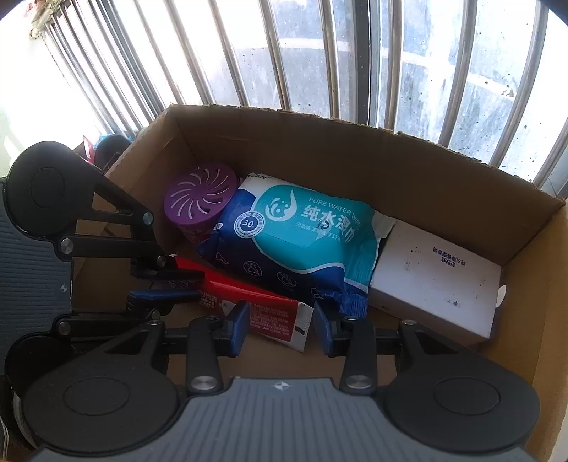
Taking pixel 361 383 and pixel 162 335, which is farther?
pixel 162 335

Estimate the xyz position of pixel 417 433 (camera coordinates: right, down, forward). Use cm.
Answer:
(2.7, 3.9, 3.8)

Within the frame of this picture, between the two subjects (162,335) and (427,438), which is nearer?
(427,438)

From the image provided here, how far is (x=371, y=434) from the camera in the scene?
4.0cm

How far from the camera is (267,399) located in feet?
0.164

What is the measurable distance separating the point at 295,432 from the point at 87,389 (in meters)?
0.051

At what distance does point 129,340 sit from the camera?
7.0cm

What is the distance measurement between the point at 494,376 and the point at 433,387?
2.0cm

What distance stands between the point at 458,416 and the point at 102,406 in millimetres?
81

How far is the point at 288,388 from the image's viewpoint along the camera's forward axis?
5.4 cm

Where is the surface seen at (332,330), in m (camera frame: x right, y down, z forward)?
(0.018, 0.033, 0.097)

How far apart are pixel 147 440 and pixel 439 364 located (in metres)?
0.071

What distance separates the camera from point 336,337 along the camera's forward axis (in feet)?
0.305

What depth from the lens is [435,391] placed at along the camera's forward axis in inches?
1.90

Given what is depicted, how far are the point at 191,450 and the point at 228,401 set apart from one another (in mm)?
15

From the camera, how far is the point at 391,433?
0.040 meters

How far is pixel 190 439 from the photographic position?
3.8 centimetres

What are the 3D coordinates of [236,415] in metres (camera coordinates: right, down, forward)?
(-0.011, 0.035, 0.045)

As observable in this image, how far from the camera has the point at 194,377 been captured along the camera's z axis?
0.187 feet
